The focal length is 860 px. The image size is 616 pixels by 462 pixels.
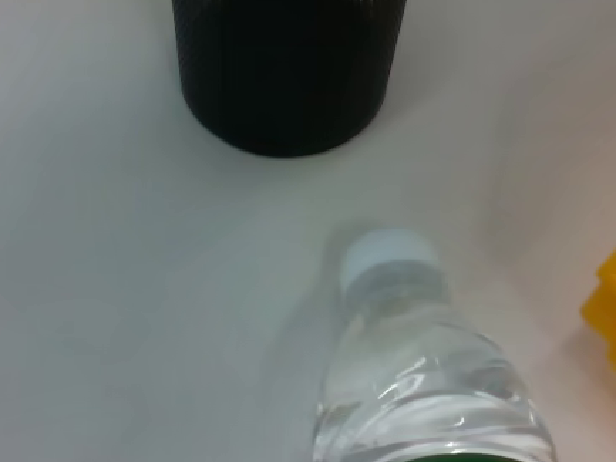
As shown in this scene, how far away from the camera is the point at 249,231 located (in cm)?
29.4

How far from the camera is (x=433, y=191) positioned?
0.307 meters

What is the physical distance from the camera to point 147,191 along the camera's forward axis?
0.300m

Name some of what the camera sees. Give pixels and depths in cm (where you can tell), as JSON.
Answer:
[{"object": "bottle cap", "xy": [390, 253]}, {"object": "pen holder", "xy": [292, 26], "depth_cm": 25.7}]

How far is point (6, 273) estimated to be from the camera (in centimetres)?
28.1

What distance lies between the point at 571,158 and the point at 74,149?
0.584 feet

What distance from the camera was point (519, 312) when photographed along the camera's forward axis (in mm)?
285

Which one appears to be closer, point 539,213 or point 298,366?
point 298,366

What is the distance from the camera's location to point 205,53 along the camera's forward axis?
0.911 feet

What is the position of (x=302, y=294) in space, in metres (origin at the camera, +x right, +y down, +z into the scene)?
(-0.002, 0.021, 0.283)

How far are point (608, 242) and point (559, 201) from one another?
0.021 meters

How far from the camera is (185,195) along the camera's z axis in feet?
0.985

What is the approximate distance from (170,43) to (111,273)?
0.101 metres

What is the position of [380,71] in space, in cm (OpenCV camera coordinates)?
(2.5, -5.5, 29.9)

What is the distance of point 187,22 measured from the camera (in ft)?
0.900

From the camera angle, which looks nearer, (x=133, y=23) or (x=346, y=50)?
(x=346, y=50)

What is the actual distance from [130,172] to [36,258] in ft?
0.147

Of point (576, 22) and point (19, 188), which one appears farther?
point (576, 22)
